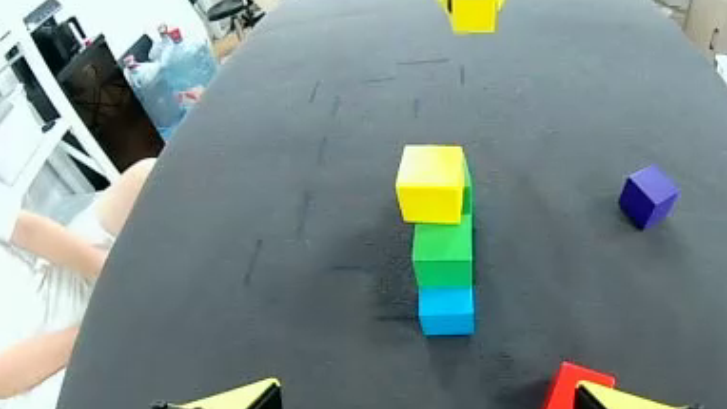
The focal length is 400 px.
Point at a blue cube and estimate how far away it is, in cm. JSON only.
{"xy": [448, 309], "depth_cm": 21.7}
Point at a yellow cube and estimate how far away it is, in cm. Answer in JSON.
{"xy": [431, 179], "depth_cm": 19.2}
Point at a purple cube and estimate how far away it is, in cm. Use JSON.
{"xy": [649, 194], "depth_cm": 24.7}
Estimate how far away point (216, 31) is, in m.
2.200
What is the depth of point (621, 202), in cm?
27.7
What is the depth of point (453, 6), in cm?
24.6
